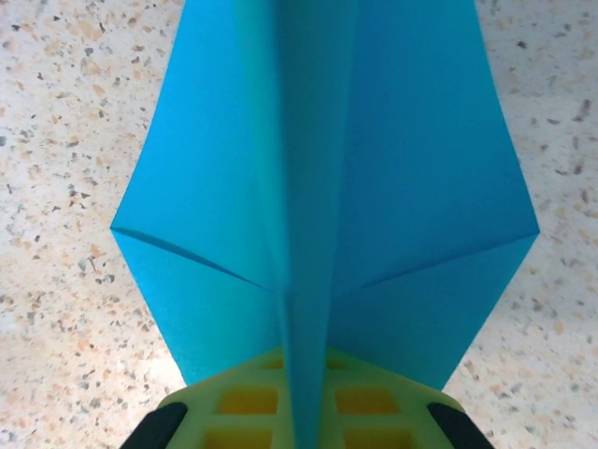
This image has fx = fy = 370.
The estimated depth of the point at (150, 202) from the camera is 0.086 m.
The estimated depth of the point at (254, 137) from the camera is 0.080 m.
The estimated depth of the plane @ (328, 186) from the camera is 0.078 m.
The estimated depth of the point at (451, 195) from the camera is 0.080 m.
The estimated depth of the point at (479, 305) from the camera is 0.087 m.
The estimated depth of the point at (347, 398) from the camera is 0.069 m.
